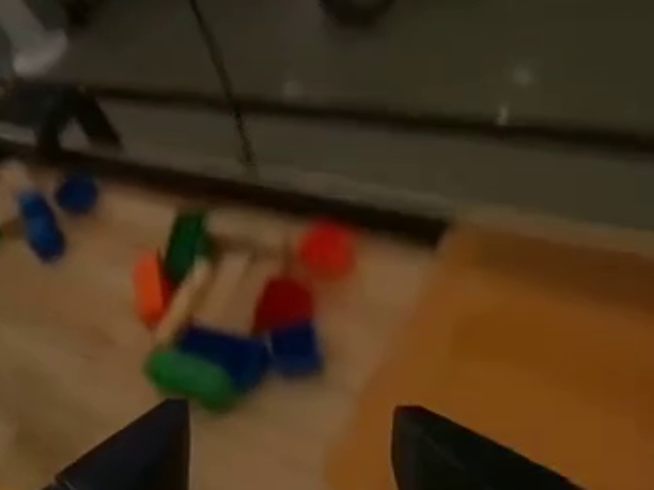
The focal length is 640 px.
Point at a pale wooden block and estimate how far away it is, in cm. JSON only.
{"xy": [186, 295], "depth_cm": 48.5}
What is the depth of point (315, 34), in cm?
228.4
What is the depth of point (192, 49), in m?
2.53
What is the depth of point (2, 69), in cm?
293.5
